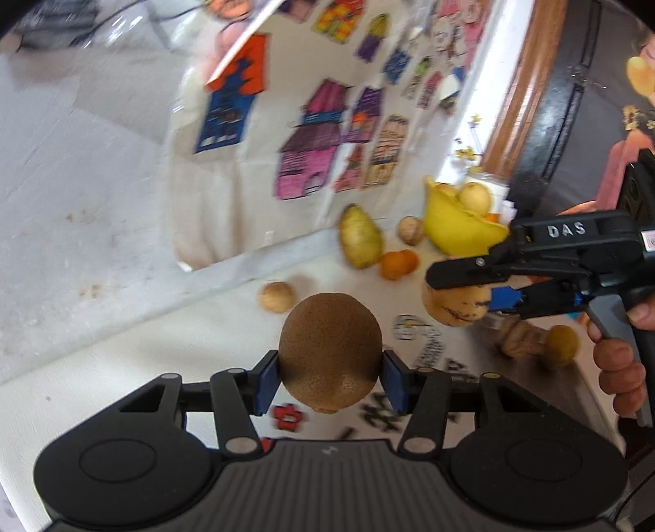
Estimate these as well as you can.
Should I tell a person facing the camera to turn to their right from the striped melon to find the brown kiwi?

yes

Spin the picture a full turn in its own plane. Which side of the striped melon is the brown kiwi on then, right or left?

left

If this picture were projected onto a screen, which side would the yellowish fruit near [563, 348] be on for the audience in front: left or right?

right

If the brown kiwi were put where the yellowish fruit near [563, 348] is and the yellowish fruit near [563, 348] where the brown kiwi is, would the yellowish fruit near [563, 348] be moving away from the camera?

no

